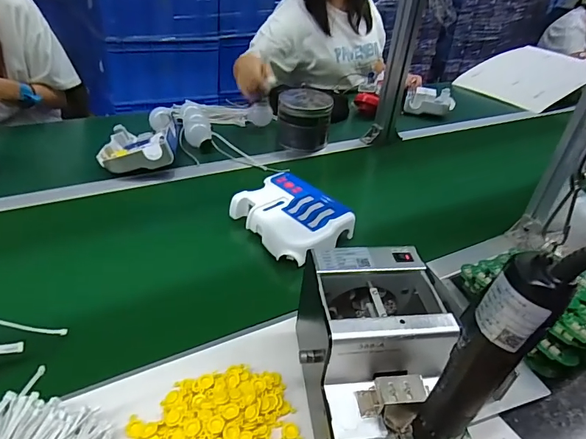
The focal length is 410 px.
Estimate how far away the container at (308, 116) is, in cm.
99.2
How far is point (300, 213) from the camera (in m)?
0.664
